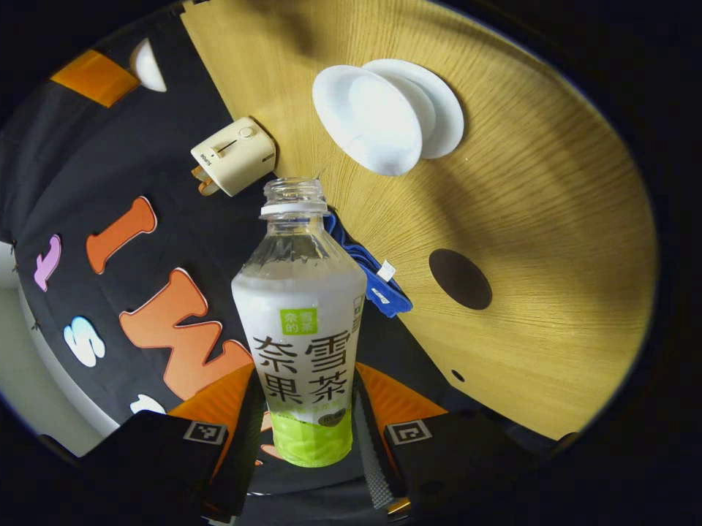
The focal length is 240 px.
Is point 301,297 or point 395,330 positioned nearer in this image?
point 301,297

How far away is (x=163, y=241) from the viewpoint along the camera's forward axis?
0.490 meters

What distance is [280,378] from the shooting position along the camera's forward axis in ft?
0.291

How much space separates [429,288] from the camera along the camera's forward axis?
355mm

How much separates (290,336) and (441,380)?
73.0 cm

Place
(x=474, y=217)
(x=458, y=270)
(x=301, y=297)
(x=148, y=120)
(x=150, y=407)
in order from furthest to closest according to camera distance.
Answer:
(x=150, y=407), (x=148, y=120), (x=458, y=270), (x=474, y=217), (x=301, y=297)

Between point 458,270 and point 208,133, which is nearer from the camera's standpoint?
point 458,270

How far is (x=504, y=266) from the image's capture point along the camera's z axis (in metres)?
0.185

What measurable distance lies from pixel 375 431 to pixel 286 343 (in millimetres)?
55

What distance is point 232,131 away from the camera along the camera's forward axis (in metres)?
0.355

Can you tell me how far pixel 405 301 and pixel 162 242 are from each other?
2.121 ft

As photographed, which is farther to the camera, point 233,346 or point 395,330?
point 395,330

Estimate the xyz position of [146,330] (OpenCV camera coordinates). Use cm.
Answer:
(-53.8, 21.2, 42.4)

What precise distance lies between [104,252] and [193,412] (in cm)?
76.3

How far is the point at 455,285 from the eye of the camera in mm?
281

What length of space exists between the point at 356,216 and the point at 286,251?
0.320 metres

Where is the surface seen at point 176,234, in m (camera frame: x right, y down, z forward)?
(-0.470, -0.093, 0.505)

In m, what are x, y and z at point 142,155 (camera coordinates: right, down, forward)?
(-0.532, -0.345, 0.371)

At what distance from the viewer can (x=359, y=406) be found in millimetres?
94

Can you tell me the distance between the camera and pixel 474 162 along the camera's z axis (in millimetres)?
136

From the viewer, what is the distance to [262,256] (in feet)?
0.292

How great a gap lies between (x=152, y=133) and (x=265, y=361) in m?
0.709

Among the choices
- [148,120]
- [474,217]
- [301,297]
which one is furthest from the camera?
[148,120]
